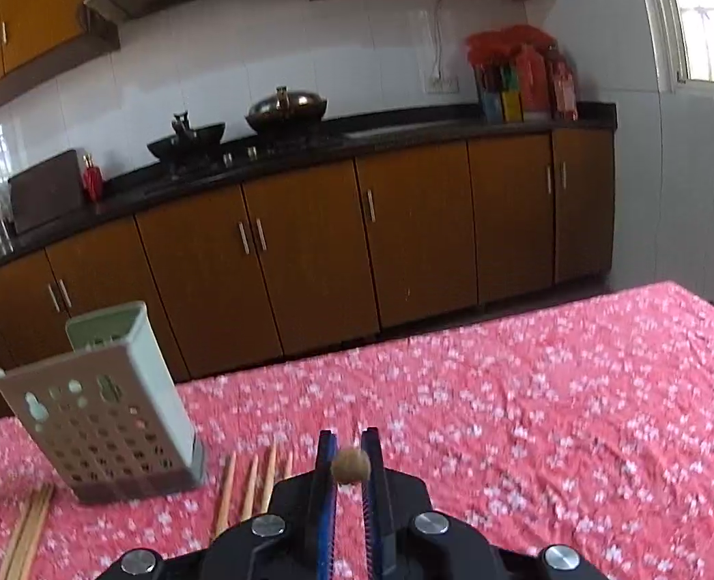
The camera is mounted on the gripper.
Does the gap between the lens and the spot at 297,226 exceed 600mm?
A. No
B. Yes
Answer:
B
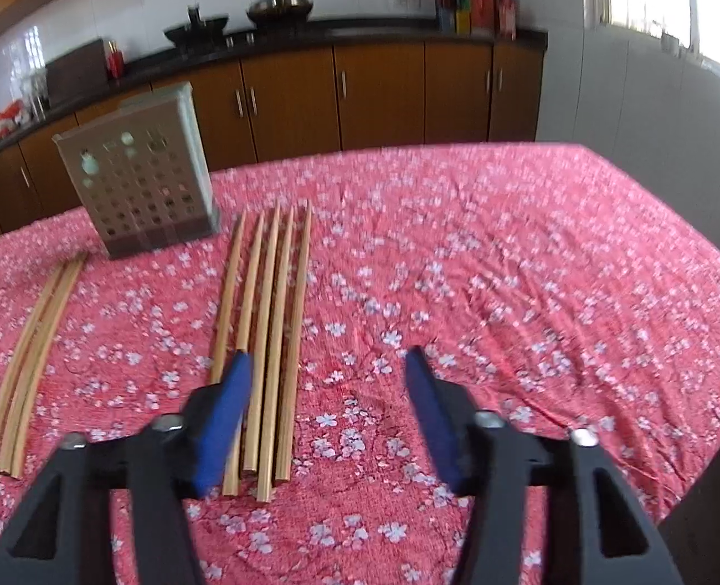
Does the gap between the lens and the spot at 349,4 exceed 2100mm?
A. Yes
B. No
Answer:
B
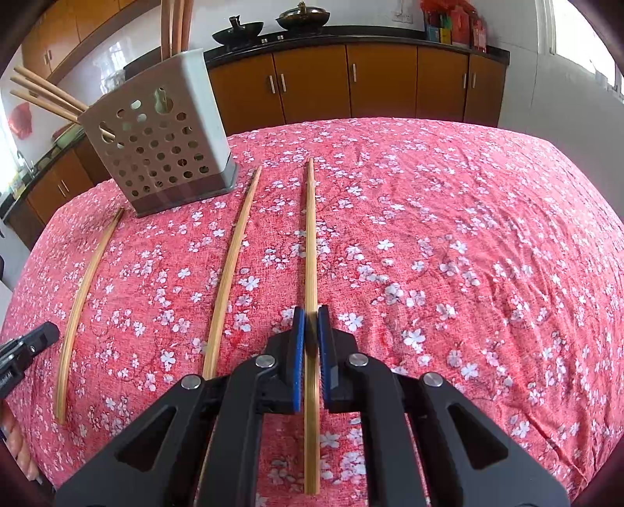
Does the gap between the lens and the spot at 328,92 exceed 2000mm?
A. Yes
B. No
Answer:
B
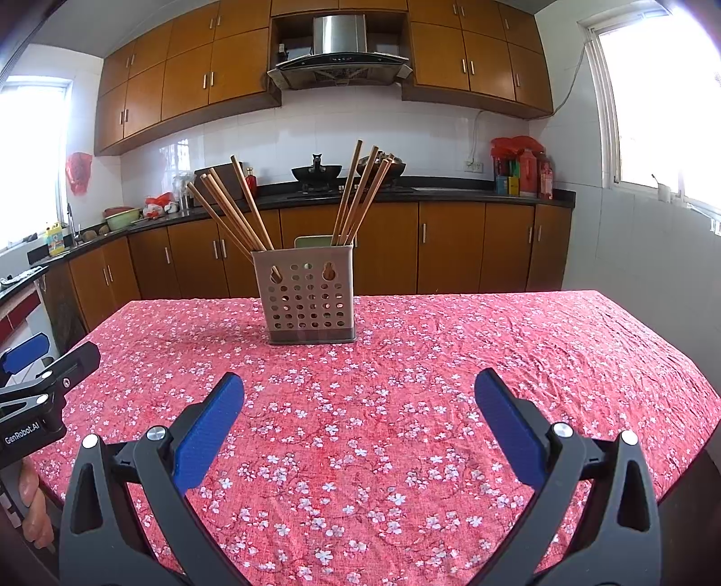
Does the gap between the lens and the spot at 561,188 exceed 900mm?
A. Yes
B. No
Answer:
A
